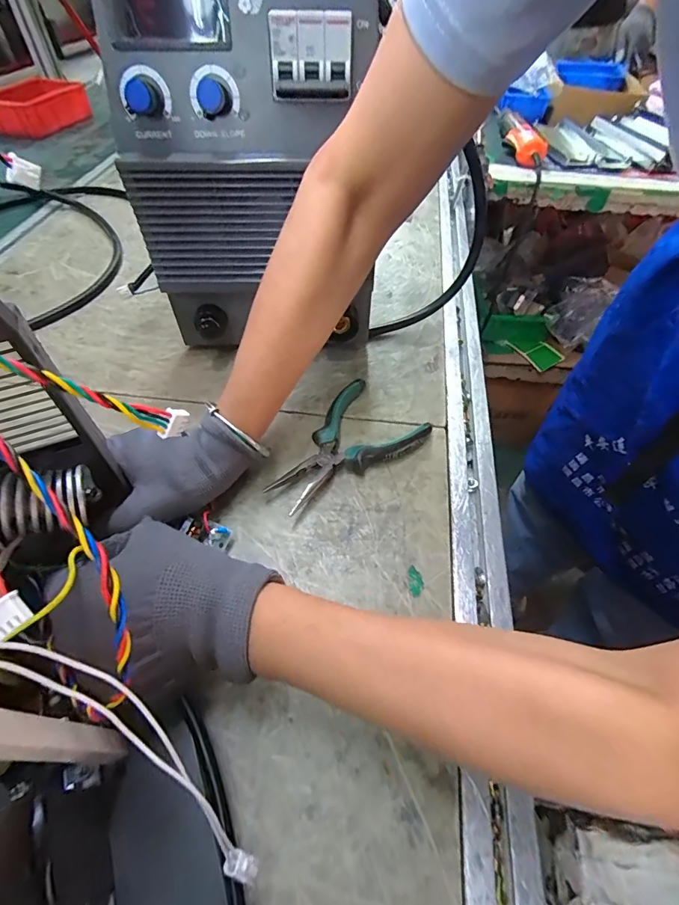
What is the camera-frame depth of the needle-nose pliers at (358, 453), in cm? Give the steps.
Edges: (357, 379), (269, 492)
Actual span across the view: about 12.6 cm
Span in the image = sqrt((357 - 269)^2 + (492 - 379)^2) = 143 px
Focal length: about 420 px
Depth = focal length * actual span / span in the image = 420 * 12.6 / 143 = 37.0 cm
